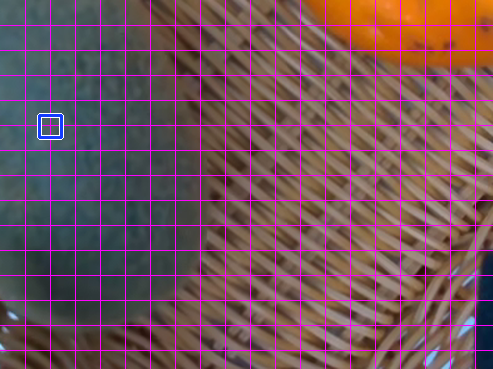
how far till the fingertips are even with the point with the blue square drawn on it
Around 0.009 metres forward.
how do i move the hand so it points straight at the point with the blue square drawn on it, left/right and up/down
Move 0.027 metres left and 0.024 metres up.
